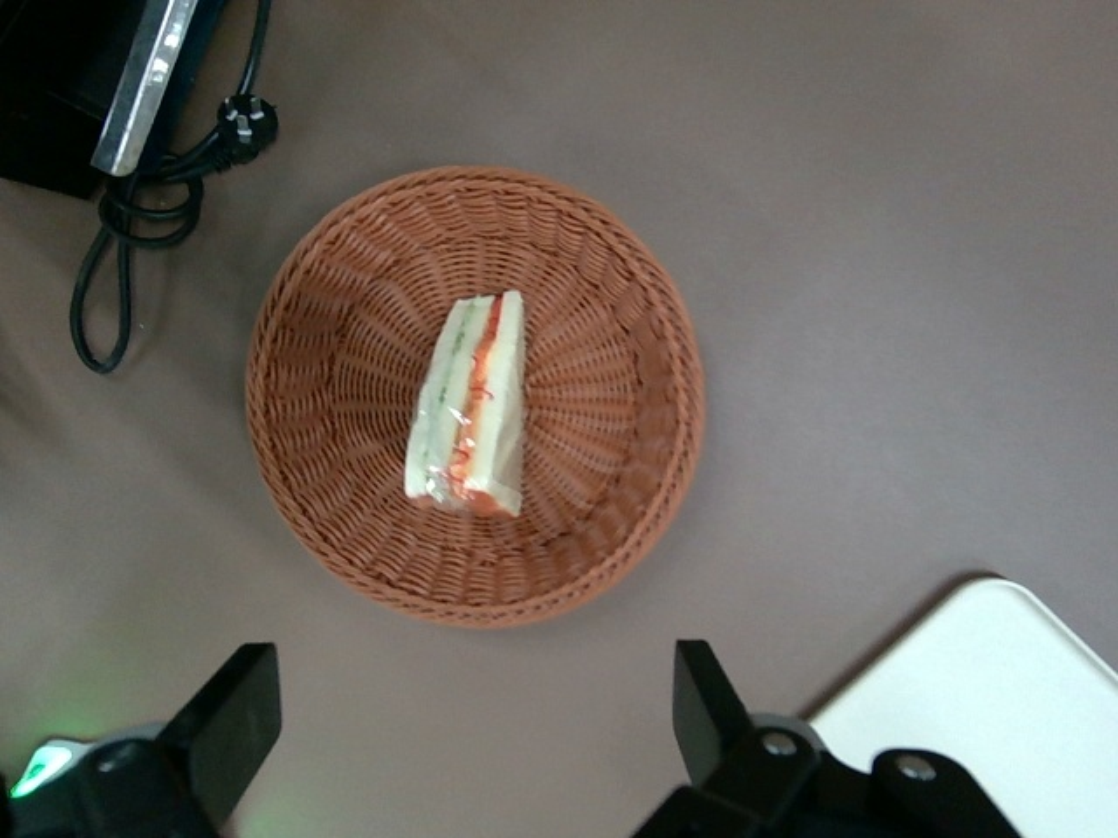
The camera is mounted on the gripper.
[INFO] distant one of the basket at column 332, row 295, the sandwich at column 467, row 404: basket
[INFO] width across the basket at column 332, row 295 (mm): 288
